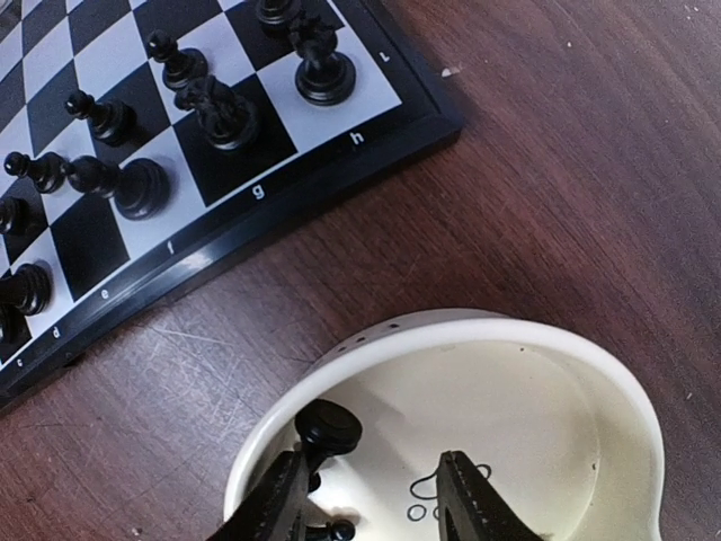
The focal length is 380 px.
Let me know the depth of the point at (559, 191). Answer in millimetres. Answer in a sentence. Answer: The depth is 116 mm.
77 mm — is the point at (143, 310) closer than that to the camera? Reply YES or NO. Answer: NO.
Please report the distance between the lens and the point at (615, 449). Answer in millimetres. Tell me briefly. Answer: Roughly 95 mm.
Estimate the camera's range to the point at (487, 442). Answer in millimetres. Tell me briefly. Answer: Roughly 107 mm.
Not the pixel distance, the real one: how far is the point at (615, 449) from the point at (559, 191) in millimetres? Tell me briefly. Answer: Close to 88 mm.
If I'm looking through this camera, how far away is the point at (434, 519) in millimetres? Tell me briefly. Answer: Estimated at 107 mm.
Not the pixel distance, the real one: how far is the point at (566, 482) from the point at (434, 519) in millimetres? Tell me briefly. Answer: approx 47 mm
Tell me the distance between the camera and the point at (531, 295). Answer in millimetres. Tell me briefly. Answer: Maybe 116 mm.
